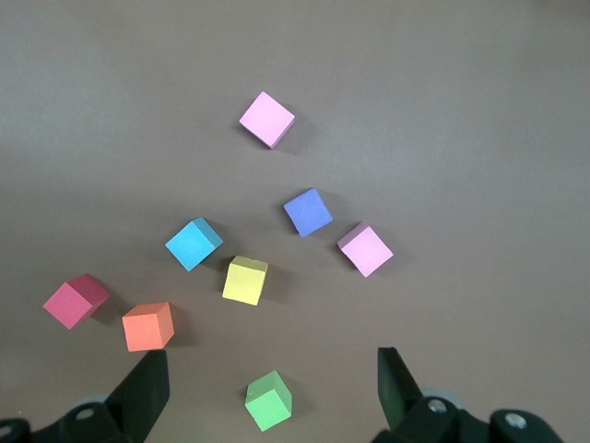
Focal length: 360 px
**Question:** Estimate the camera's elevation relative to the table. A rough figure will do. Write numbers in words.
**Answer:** sixty-two centimetres

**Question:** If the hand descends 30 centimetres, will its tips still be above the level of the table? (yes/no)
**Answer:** yes

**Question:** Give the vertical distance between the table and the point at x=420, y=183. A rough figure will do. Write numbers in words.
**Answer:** zero centimetres

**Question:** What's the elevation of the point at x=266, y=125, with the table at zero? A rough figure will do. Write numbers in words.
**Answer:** six centimetres

